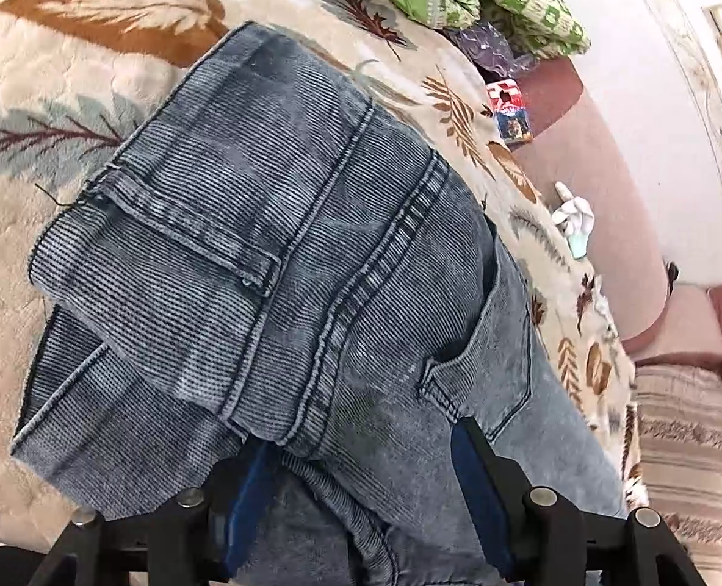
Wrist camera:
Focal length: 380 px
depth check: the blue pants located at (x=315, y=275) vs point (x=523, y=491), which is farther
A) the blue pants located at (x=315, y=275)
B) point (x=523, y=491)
A
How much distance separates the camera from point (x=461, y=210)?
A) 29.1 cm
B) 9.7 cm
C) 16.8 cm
C
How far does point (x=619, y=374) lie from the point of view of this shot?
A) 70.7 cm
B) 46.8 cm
A
